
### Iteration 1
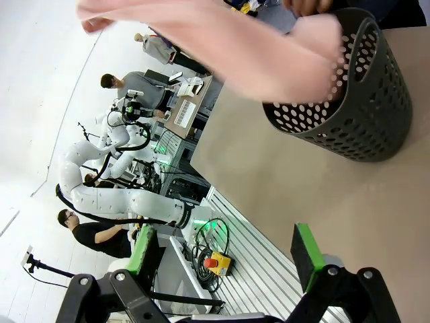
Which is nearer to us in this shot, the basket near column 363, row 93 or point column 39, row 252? the basket near column 363, row 93
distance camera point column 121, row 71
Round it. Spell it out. three hundred forty-five centimetres
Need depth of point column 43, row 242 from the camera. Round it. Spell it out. two hundred thirty-four centimetres
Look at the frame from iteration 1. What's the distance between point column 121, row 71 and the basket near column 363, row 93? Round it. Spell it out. three hundred eighty-eight centimetres
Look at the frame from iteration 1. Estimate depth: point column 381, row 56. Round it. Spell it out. twenty-two centimetres

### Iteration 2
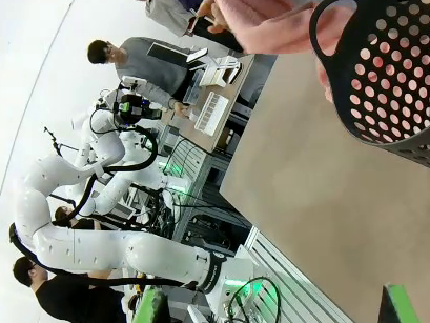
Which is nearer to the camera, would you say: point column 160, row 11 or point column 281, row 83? point column 281, row 83

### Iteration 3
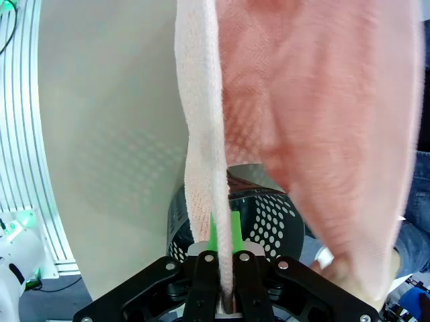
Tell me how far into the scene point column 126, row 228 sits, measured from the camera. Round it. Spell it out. fifty centimetres
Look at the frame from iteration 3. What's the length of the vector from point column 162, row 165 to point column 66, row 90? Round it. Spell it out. twenty-six centimetres

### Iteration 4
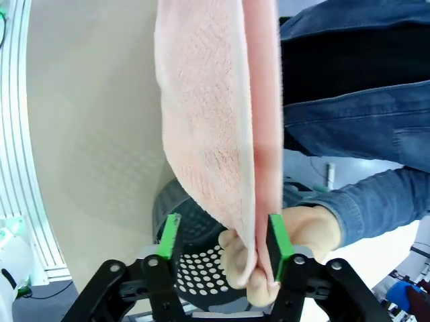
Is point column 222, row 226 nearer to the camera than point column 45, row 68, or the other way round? point column 45, row 68
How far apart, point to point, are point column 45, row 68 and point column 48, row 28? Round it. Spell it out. ten centimetres
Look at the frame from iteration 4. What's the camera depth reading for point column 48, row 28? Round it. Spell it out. thirty-eight centimetres

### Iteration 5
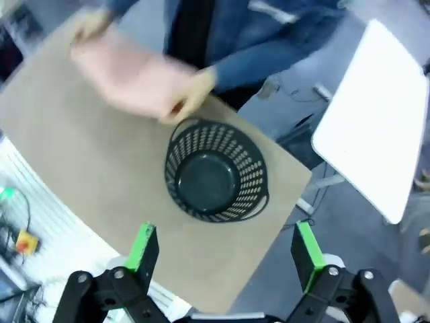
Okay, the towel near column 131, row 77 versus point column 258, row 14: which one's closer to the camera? point column 258, row 14
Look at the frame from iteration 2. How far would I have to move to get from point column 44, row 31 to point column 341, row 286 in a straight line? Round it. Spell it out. three hundred eighty-four centimetres
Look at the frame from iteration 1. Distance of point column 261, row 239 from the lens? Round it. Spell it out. eighty centimetres
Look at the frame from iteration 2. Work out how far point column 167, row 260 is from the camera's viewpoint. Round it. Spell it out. one hundred centimetres
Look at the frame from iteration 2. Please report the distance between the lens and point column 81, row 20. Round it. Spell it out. three hundred fifty-seven centimetres
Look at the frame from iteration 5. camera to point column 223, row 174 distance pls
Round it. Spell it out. seventy-seven centimetres
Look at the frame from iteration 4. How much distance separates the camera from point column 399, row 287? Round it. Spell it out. one hundred seventy-one centimetres
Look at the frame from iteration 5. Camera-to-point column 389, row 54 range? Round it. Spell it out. one hundred ten centimetres
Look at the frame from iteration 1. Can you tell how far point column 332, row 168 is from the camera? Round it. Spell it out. forty-eight centimetres
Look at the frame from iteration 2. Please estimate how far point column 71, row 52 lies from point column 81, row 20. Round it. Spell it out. thirty-four centimetres
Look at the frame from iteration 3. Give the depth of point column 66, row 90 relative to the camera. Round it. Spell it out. forty centimetres
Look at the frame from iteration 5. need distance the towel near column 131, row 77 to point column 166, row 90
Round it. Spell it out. thirteen centimetres
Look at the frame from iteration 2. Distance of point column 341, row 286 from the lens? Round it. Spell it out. fifty-six centimetres
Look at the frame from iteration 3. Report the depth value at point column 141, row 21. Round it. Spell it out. forty-two centimetres
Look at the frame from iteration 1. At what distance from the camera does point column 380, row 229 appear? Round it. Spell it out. thirty-four centimetres
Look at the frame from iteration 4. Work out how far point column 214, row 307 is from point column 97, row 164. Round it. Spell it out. thirty-eight centimetres
